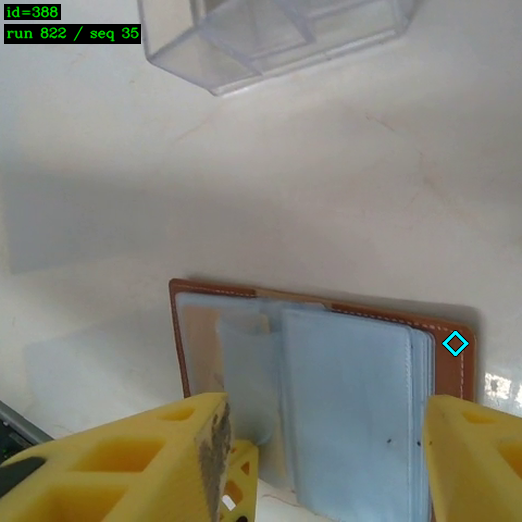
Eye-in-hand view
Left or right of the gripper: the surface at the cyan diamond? Right.
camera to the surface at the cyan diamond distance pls Approximately 5.8 in.
